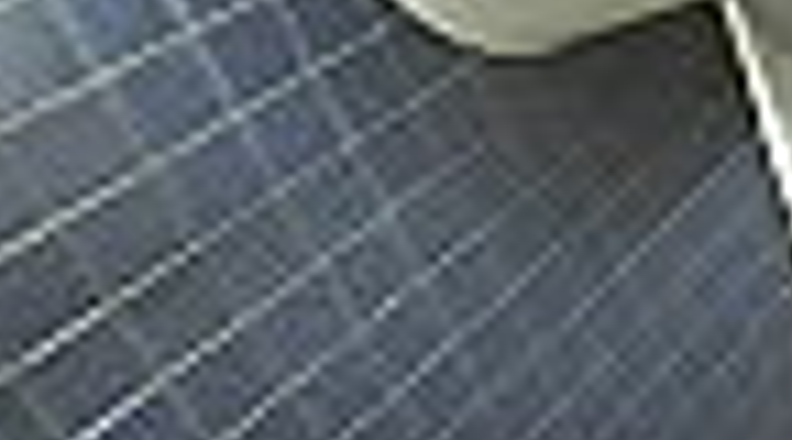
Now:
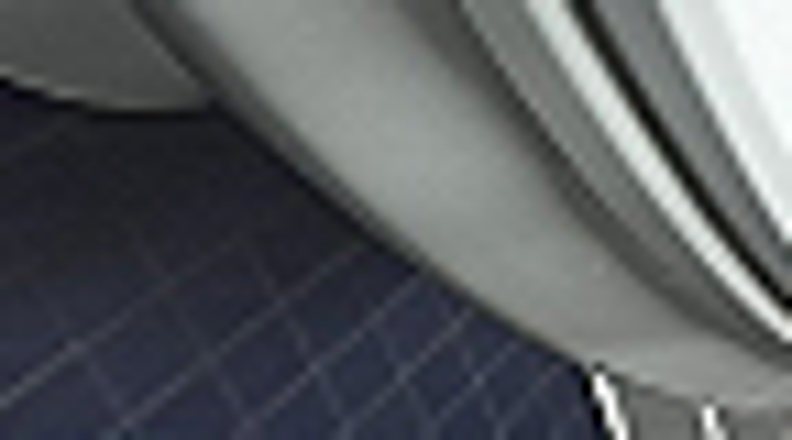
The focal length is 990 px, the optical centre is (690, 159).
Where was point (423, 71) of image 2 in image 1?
out of view
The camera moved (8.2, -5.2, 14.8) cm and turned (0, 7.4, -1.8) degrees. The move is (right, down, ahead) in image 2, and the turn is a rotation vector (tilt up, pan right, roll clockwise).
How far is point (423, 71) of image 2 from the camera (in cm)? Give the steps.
In image 1: out of view, so can't triangulate
Estimated depth ≈ 15.8 cm
